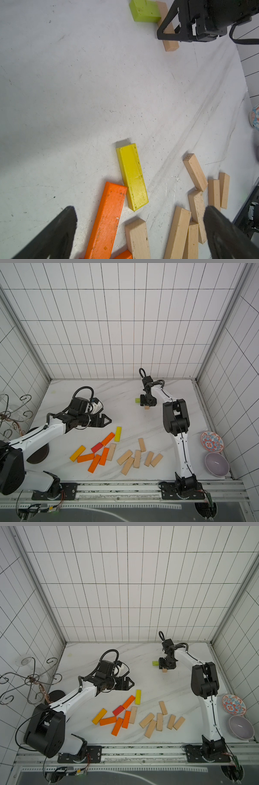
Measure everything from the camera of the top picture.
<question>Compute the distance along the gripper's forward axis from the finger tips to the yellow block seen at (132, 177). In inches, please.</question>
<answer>Roughly 3.9 in.</answer>
